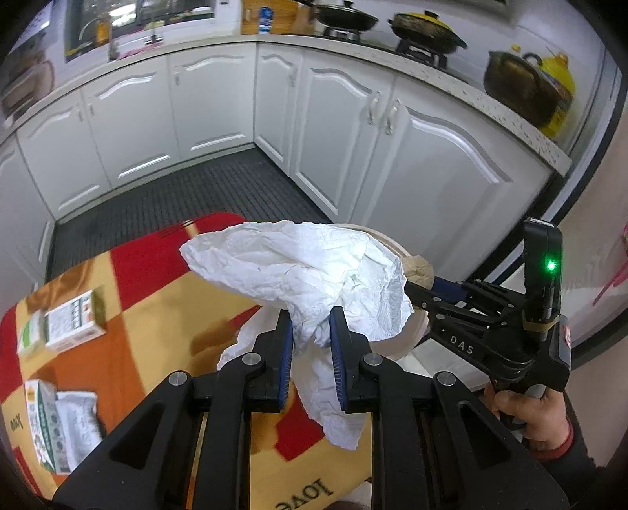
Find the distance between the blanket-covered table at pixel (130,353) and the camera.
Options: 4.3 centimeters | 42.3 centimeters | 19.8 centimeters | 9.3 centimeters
19.8 centimeters
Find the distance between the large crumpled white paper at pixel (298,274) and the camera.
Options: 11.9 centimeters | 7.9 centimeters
11.9 centimeters
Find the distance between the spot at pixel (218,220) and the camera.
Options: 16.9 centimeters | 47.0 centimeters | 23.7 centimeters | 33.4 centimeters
33.4 centimeters
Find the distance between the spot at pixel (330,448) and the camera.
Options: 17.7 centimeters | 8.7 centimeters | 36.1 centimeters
17.7 centimeters
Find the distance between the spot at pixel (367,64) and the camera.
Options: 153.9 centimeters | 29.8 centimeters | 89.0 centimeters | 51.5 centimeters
51.5 centimeters
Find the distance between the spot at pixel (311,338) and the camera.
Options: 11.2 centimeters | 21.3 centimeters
11.2 centimeters
